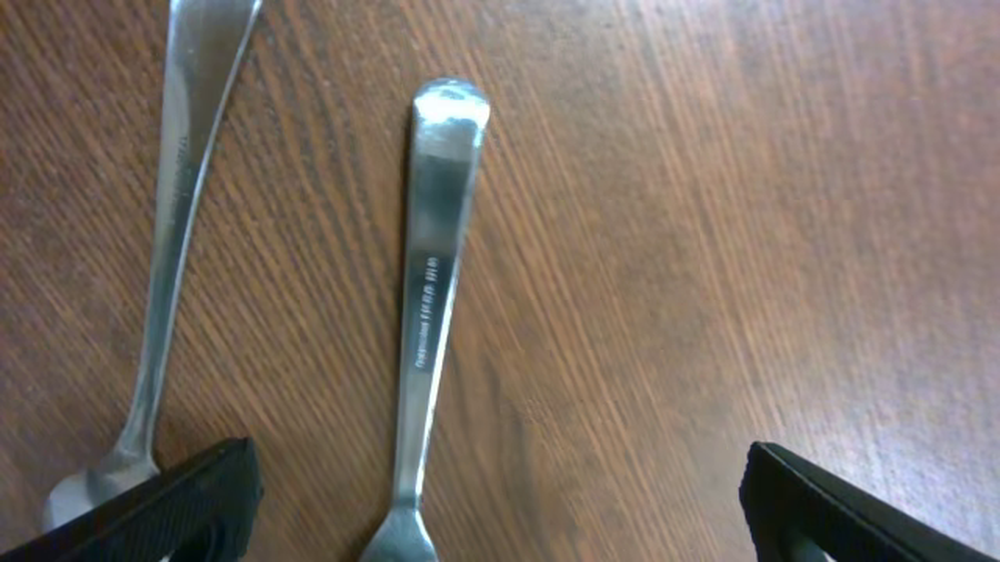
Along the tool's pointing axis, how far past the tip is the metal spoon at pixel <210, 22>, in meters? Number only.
0.066

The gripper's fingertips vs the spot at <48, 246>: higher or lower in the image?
lower

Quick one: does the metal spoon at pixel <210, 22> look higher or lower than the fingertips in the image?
higher

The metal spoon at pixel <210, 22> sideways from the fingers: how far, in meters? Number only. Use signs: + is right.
-0.070

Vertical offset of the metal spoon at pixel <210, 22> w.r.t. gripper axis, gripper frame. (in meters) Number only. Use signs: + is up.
0.077

